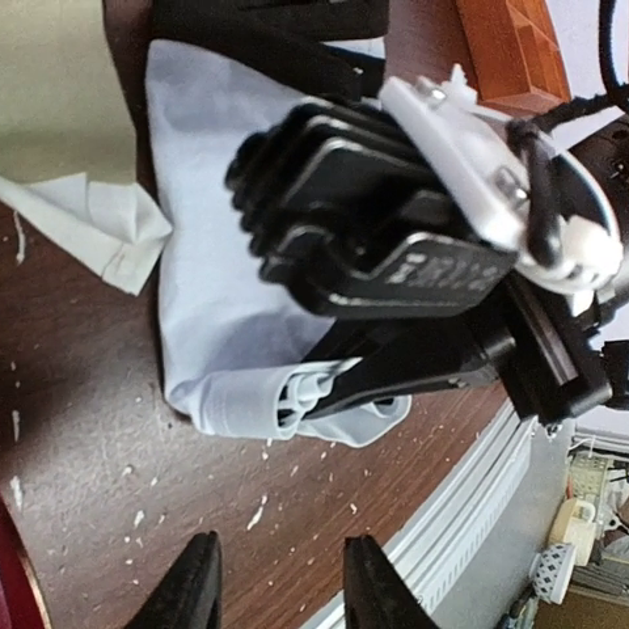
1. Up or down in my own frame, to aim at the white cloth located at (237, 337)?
up
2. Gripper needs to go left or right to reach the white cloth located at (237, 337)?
left
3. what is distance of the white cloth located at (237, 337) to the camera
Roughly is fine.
about 0.17 m
